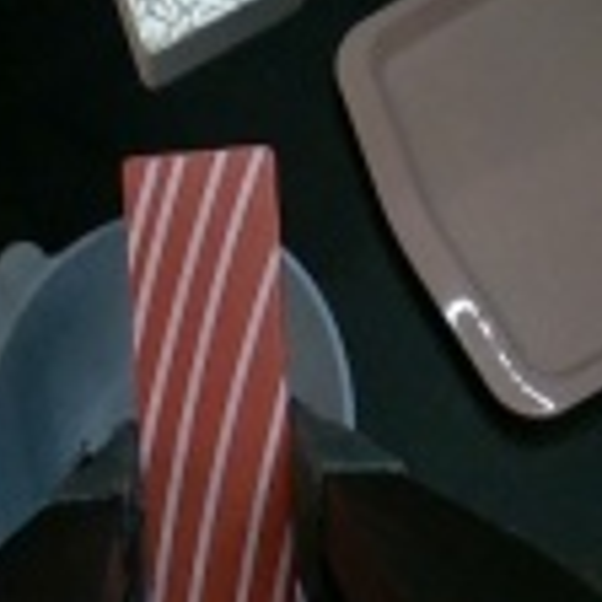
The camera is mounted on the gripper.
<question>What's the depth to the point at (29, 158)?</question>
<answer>~36.6 cm.</answer>
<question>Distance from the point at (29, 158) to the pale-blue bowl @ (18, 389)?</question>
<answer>~11.8 cm.</answer>
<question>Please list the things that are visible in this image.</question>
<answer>Red striped item, blue-grey bowl, pinkish-brown tray, pale patterned object, gripper fingers</answer>
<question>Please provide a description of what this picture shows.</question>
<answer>A gripper holds a red block-shaped item with pale stripes above a blue-grey bowl, with a pinkish-brown tray and part of a pale patterned object nearby on a dark surface.</answer>
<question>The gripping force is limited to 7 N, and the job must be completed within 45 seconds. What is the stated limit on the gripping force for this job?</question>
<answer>7 N</answer>
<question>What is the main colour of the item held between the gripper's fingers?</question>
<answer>Red</answer>
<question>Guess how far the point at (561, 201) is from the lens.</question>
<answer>~33.8 cm.</answer>
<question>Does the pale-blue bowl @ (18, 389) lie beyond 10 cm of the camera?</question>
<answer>Yes.</answer>
